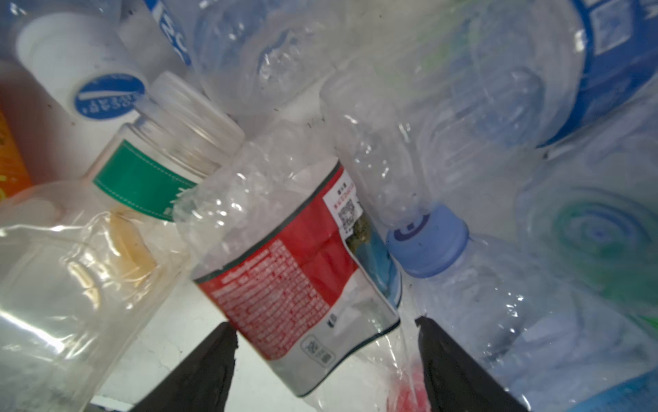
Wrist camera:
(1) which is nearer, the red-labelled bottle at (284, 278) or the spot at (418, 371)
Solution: The red-labelled bottle at (284, 278)
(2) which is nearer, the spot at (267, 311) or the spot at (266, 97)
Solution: The spot at (267, 311)
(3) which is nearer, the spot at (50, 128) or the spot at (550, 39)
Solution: The spot at (550, 39)
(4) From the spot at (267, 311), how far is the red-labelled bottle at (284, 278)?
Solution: 1.2 centimeters
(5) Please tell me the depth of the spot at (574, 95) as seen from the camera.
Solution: 7.8 centimeters
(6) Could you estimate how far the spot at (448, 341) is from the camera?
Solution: 7.6 centimeters
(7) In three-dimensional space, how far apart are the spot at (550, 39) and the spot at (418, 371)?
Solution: 16.8 centimeters
